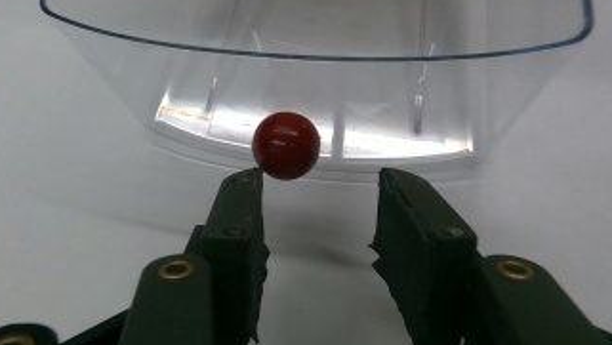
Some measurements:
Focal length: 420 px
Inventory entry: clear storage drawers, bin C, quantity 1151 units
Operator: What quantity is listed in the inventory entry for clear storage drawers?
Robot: The listed quantity is 1151 units.
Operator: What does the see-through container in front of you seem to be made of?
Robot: Clear plastic
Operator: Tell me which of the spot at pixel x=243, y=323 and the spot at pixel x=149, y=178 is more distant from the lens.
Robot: the spot at pixel x=149, y=178
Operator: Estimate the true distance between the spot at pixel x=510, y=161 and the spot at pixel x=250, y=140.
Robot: about 3.4 in
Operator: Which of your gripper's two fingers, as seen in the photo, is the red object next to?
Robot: The red object is next to the tip of the left finger.
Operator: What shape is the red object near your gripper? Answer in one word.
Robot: Round
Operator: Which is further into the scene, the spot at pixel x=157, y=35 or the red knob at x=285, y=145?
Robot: the spot at pixel x=157, y=35
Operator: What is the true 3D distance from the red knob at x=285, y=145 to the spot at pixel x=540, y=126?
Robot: about 3.8 in
